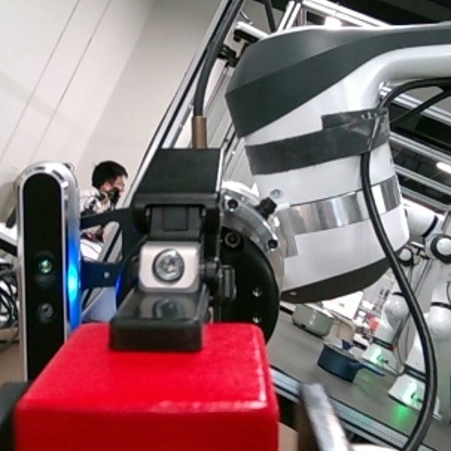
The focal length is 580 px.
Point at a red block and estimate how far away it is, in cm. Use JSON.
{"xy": [148, 444], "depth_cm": 12.0}
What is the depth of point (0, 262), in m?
1.28
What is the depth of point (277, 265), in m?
0.35
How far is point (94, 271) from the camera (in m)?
0.27
